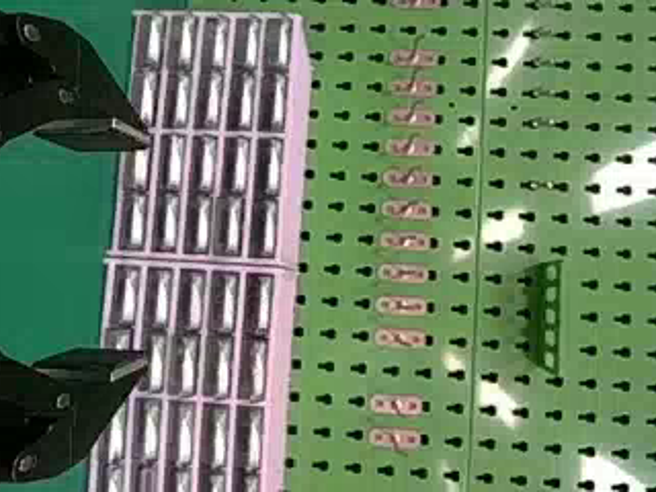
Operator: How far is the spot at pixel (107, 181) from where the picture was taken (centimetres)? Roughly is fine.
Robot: 55
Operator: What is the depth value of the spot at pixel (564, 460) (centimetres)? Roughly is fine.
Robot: 64
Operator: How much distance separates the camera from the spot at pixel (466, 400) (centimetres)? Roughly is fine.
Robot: 66
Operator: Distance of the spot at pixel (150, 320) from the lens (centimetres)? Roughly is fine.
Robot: 55
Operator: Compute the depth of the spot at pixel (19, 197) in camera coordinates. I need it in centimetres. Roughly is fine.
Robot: 42
